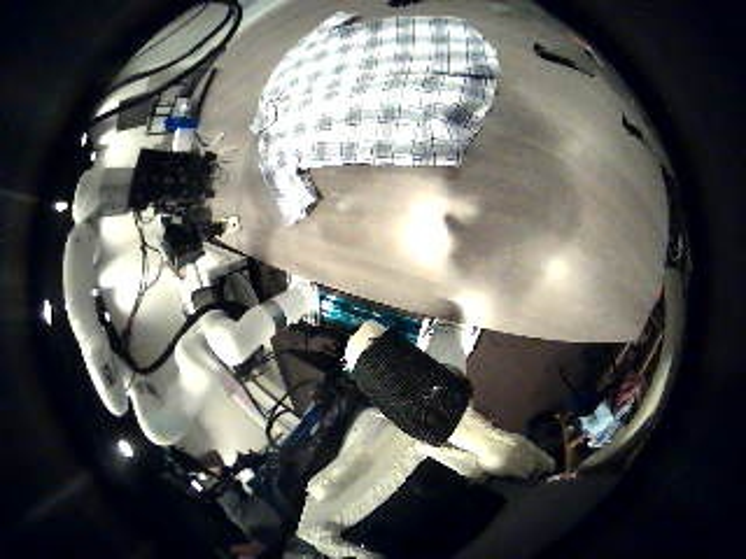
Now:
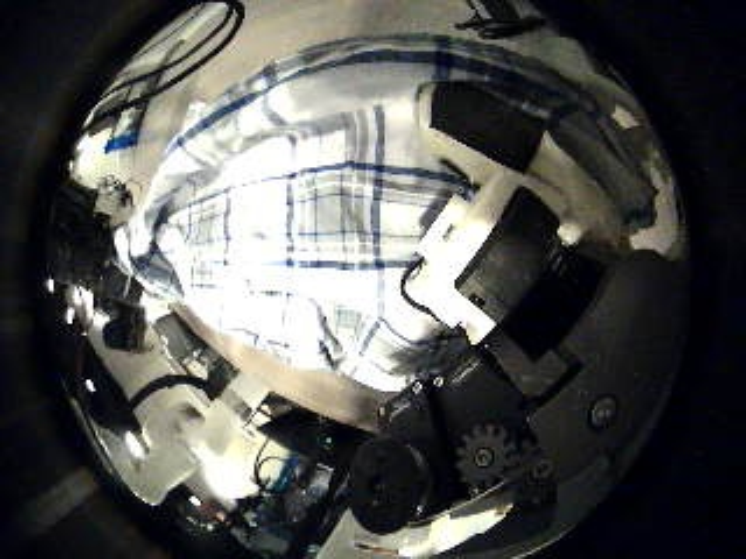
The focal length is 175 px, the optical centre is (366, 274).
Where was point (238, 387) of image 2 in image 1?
[283, 297]
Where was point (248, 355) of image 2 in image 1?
[304, 239]
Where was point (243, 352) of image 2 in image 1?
[300, 240]
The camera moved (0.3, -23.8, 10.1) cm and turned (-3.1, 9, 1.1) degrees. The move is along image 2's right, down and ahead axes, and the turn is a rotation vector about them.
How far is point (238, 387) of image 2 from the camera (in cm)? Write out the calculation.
Same point in image 1: (283, 297)
Lens distortion: too large to triangulate
Depth ≈ 33.3 cm
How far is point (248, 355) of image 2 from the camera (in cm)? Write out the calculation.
Same point in image 1: (304, 239)
Lens distortion: too large to triangulate
Depth ≈ 25.3 cm
